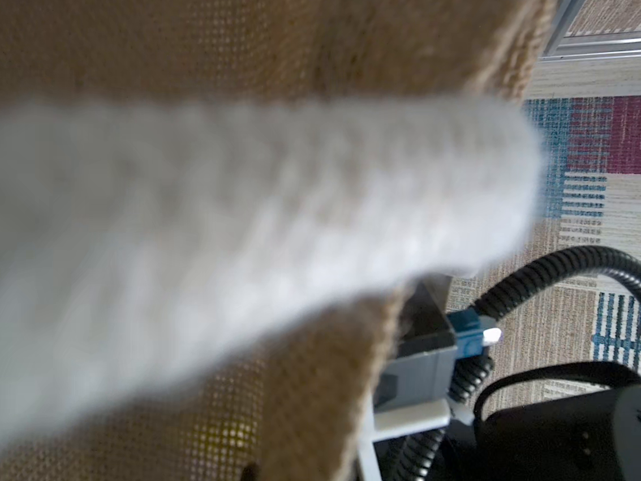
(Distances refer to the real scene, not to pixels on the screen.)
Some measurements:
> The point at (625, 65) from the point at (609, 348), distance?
~0.481m.
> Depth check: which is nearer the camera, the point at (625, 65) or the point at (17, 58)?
The point at (17, 58).
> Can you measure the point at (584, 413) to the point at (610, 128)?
~0.787m.
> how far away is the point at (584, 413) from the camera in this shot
~0.149m.
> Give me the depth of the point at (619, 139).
~0.753m.
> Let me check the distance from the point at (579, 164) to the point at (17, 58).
~0.882m.
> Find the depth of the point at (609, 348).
~0.753m.
